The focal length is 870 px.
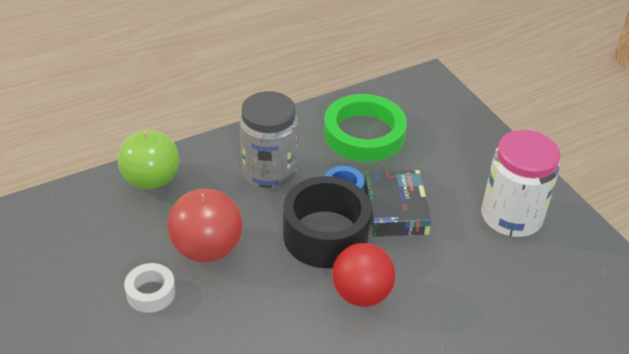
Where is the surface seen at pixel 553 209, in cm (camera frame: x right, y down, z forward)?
(28.8, 3.9, 104.1)

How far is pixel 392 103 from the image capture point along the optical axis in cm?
113.9

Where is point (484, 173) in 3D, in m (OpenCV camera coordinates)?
(0.212, -0.004, 1.082)

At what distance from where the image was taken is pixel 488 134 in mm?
1137

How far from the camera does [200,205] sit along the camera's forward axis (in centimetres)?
92.7

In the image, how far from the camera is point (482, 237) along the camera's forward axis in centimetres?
100.5

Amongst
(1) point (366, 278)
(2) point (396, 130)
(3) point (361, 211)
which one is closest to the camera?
(1) point (366, 278)

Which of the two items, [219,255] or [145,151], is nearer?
[219,255]

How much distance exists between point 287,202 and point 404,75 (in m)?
0.342

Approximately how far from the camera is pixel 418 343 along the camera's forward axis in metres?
0.897

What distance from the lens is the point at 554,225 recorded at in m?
1.022

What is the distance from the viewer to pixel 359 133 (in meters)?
1.131

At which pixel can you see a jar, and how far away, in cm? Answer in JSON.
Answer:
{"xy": [268, 139], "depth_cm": 99.2}

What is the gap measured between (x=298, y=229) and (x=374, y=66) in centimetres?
137.7

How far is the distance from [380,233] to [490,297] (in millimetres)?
145

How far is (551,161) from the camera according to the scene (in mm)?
939

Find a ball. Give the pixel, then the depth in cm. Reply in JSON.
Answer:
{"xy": [363, 274], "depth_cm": 88.4}

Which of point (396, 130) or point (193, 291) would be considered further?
point (396, 130)

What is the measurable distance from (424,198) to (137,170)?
0.332 meters
